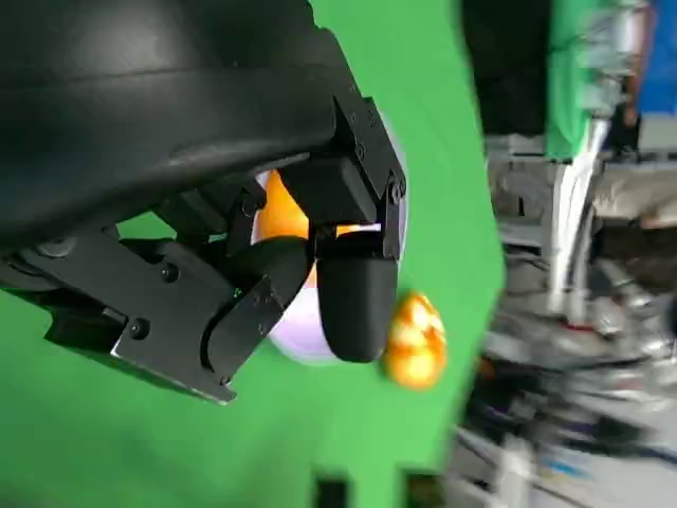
Tell me how far into the scene the point at x=61, y=460 sits, measured from the camera.
about 7.5 inches
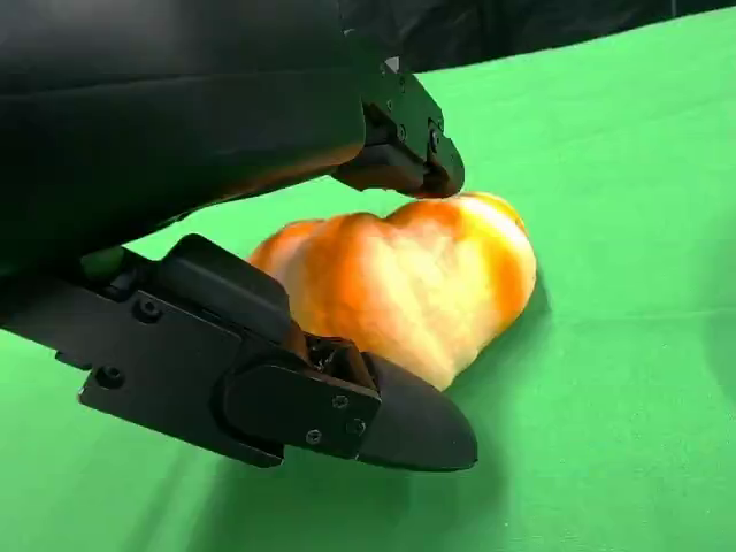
Tell me how far into the scene the point at x=627, y=483 sits, measured from the camera.
about 4.2 inches
